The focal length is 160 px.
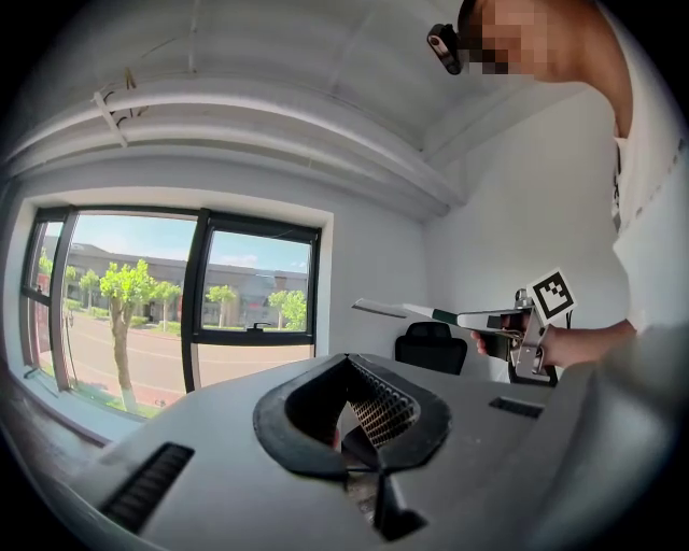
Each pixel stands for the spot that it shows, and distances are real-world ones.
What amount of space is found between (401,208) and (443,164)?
787mm

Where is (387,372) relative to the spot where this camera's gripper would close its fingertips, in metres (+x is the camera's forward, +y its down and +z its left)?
(-0.030, 0.001, -0.015)

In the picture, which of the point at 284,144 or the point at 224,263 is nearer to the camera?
the point at 284,144

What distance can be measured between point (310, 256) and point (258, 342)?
0.780 metres

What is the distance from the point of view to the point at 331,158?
2.886 feet

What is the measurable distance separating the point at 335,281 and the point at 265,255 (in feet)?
2.023

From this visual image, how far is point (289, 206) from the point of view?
40.57 inches

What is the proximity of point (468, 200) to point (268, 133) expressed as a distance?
1596mm

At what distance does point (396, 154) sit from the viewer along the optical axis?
0.843 metres

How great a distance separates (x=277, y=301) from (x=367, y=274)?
2.395 feet

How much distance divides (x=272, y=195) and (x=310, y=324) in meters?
0.974

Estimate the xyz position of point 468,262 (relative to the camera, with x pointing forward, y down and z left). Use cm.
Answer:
(117.1, -10.2, -104.2)

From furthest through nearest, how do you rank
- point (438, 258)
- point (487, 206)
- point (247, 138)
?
point (438, 258)
point (487, 206)
point (247, 138)

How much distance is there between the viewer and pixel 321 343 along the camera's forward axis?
1.096 m

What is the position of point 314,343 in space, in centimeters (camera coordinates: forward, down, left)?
(121.3, 54.9, 23.0)

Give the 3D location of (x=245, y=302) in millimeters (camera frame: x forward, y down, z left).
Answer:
(1105, 216, 734)

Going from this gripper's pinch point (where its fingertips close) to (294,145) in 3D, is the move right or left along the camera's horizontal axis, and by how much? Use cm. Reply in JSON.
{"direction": "left", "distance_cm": 29.0}

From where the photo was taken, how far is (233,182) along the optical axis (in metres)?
0.842

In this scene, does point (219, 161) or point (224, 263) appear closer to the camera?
point (219, 161)

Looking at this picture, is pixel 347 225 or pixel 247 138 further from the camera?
pixel 347 225

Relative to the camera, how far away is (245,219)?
3.645 feet

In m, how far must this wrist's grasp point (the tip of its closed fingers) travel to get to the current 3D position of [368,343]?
1.123

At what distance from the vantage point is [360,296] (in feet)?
3.762

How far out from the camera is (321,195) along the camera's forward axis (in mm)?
1118

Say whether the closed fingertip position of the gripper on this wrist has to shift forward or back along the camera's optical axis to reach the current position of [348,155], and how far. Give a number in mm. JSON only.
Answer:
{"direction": "forward", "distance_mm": 772}

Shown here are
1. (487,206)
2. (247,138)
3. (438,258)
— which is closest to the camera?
(247,138)

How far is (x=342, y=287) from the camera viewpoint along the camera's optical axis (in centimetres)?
108.9
